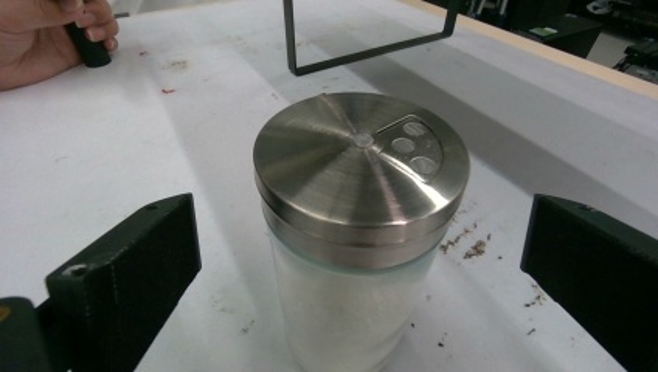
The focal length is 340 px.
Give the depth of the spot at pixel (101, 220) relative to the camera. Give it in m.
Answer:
0.191
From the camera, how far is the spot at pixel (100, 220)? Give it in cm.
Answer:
19.1
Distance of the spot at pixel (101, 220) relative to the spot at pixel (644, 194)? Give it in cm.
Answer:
32.6
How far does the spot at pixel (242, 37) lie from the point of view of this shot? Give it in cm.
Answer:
38.8
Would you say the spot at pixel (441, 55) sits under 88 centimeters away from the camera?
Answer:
yes
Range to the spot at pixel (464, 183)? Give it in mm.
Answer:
69
